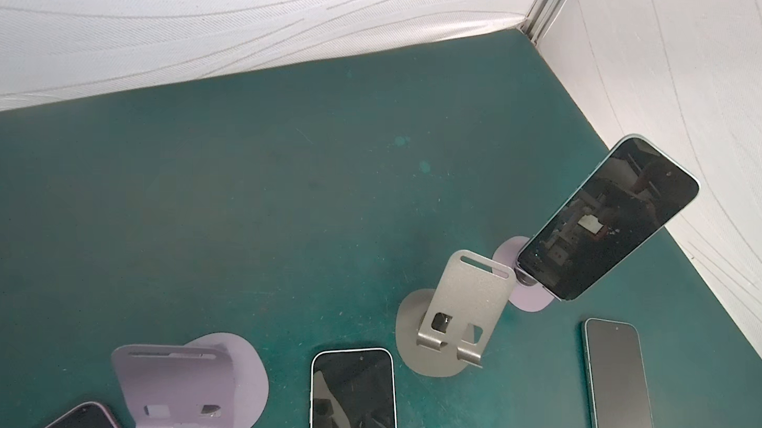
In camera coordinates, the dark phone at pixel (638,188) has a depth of 27.7 centimeters.
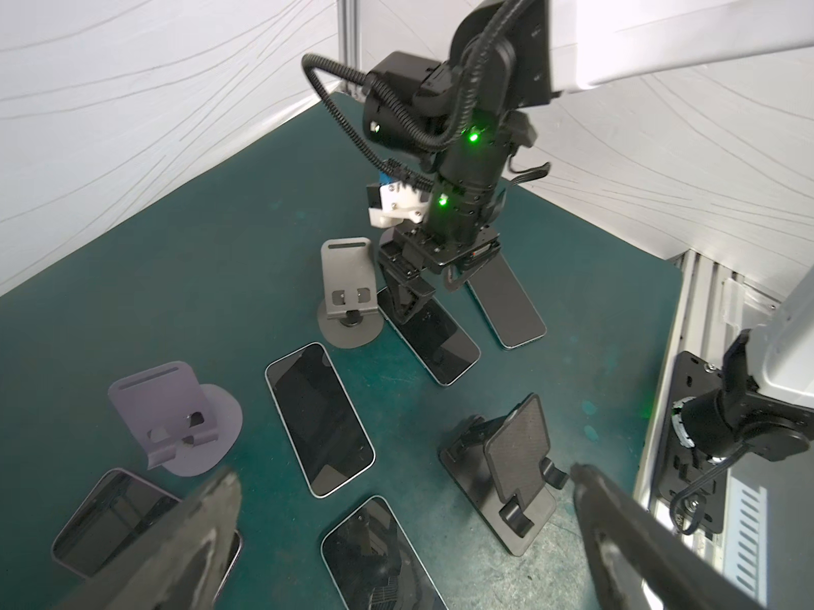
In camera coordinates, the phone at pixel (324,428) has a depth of 37.2 centimeters.
